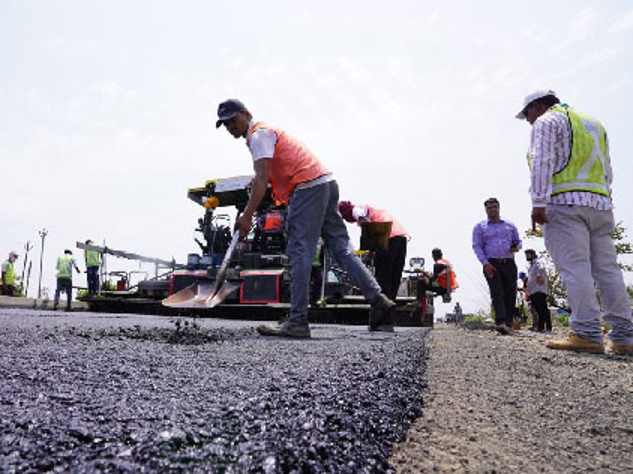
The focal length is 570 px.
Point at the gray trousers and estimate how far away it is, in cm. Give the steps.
Location: (305, 242)
Edges: (308, 321), (314, 186)
Size in pixels = √((314 - 308)² + (321 - 186)²) = 135 px
True size ≈ 93.1 cm
Distance = focal length × true size / size in pixels = 570 × 93.1 / 135 = 393.1 cm
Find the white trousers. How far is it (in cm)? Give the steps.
Location: (590, 270)
Edges: (567, 206), (614, 342)
Size in pixels = √((614 - 567)² + (342 - 206)²) = 144 px
True size ≈ 90.0 cm
Distance = focal length × true size / size in pixels = 570 × 90.0 / 144 = 356.2 cm
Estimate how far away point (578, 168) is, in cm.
359.5
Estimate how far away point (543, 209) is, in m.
3.65
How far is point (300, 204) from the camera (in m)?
3.93
